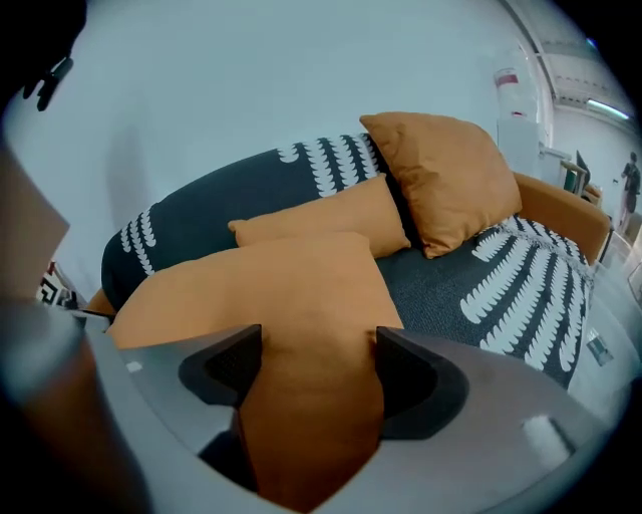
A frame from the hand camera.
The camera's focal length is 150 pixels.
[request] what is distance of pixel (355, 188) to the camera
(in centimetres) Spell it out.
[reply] thirty centimetres
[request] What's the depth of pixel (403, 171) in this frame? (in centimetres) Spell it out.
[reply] twenty-eight centimetres
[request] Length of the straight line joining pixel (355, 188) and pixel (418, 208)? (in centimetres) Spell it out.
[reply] fourteen centimetres
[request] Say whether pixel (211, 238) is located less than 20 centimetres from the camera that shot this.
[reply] nope
